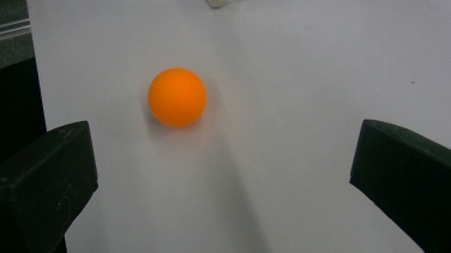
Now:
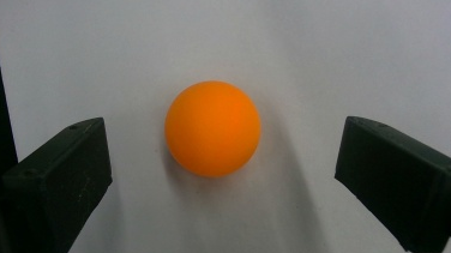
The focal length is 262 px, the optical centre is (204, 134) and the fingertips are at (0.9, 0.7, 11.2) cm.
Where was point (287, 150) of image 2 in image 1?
[227, 113]
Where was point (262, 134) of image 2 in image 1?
[208, 100]
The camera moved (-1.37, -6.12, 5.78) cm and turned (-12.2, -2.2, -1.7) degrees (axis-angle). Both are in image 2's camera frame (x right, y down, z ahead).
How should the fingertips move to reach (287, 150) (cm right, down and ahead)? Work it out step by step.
In image 1: (227, 113)
Lens distortion: small
Corrected for the turn = (227, 113) rotated by (12.2, 2.2, 1.7) degrees = (240, 56)
Disparity in y = 56 − 150 = -94 px
Pixels from centre = 56 − 134 = -78 px
Depth = (focal length × move down − pixels from centre × move ahead) / disparity = (262 × (-6.12) − (-78) × 5.78) / (-94) = (-1603.44 − (-450.84)) / (-94) = -1152.6 / (-94) = 12.3 cm
Right of the camera = (x − centre x) × depth / focal length = (287 − 204) × 12.3 / 262 = 3.9 cm
Down from the camera = (y − centre y) × depth / focal length = (150 − 134) × 12.3 / 262 = 0.8 cm
Offset = (right, down, depth) − fingertips = (3.9, 0.8, 12.3) − (0.9, 0.7, 11.2) = (3.0, 0.1, 1.1) cm
Between the fingers? maybe
